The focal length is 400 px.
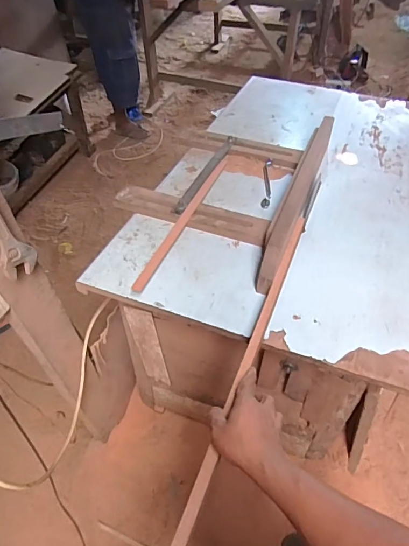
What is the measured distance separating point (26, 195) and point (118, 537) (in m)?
1.652

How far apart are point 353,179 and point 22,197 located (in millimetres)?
1689

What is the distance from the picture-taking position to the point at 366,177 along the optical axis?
42.79 inches

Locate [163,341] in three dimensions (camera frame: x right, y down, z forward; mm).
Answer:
(-106, 177, 1028)

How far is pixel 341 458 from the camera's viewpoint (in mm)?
1136

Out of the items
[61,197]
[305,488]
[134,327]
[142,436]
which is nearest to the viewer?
[305,488]

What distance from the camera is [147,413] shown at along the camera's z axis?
1.385m

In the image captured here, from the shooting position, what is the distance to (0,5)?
199.2cm

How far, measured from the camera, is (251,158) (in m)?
1.111

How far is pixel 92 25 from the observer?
75.46 inches

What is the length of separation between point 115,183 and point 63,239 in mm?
492

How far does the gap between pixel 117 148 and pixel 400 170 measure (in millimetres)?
1758

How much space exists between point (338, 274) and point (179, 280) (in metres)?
0.332

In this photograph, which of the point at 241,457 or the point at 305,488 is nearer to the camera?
the point at 305,488

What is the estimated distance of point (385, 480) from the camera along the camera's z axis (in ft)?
4.208

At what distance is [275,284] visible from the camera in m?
0.768

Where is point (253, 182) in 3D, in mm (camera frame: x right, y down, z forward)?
(129, -239, 1047)

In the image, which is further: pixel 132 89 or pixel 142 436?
pixel 132 89

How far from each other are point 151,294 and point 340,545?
0.516 m

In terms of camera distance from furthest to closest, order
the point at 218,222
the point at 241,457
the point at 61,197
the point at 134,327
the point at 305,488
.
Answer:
the point at 61,197, the point at 134,327, the point at 218,222, the point at 241,457, the point at 305,488

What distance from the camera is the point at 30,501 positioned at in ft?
4.250

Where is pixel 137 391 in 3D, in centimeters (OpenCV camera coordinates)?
(-23.2, 41.0, 136.8)

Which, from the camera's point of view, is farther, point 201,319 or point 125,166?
point 125,166
